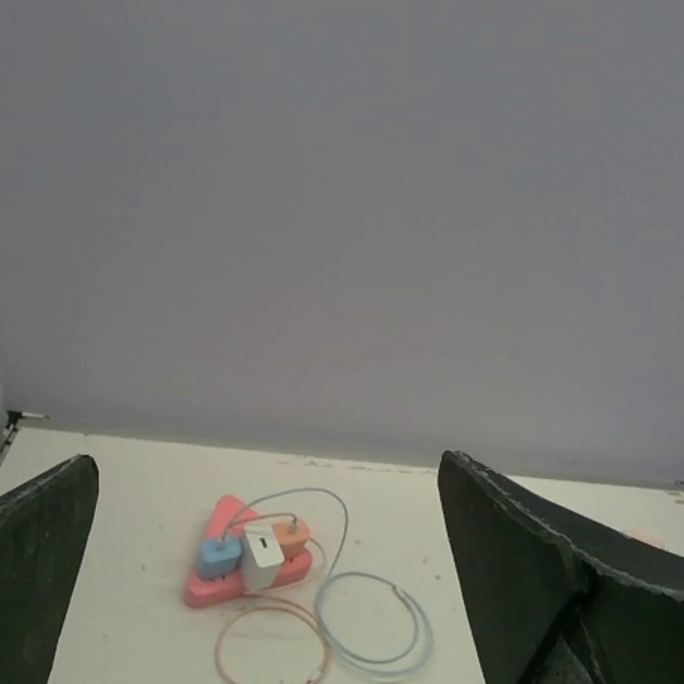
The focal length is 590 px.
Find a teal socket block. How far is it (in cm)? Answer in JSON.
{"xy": [217, 562], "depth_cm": 60.5}
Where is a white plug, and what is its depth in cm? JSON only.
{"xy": [264, 557], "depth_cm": 60.5}
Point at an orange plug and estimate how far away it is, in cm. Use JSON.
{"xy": [294, 535], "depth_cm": 65.1}
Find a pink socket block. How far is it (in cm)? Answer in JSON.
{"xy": [204, 594], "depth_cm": 61.7}
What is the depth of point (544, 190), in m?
0.726
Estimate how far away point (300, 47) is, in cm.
62.2
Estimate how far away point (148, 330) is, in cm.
79.4
